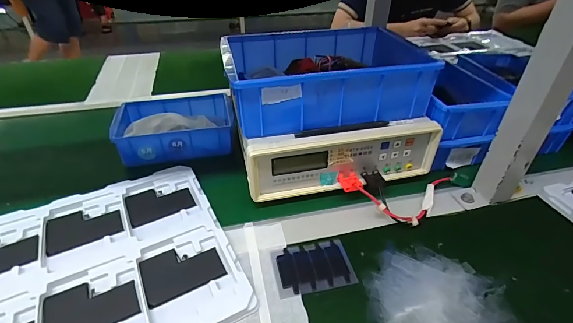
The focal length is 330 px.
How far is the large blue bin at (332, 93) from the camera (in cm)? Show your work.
Opposite edges: (228, 83), (443, 67)
Physical span ~ 33.9 cm
Span in pixels = sqrt((443 - 228)**2 + (83 - 67)**2) = 216 px
Distance = focal length * physical span / span in pixels = 330 * 33.9 / 216 = 51.8 cm
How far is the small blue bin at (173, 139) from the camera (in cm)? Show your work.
Opposite edges: (109, 136), (232, 124)
Physical span ~ 22.6 cm
Span in pixels = sqrt((232 - 109)**2 + (136 - 124)**2) = 124 px
Distance = focal length * physical span / span in pixels = 330 * 22.6 / 124 = 60.1 cm
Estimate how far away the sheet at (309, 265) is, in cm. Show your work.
Opposite edges: (274, 275), (348, 260)
Physical span ~ 9.3 cm
Span in pixels = sqrt((348 - 274)**2 + (275 - 260)**2) = 76 px
Distance = focal length * physical span / span in pixels = 330 * 9.3 / 76 = 40.4 cm
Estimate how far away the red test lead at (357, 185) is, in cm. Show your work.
Opposite edges: (339, 173), (451, 180)
Physical span ~ 17.3 cm
Span in pixels = sqrt((451 - 339)**2 + (180 - 173)**2) = 112 px
Distance = focal length * physical span / span in pixels = 330 * 17.3 / 112 = 51.0 cm
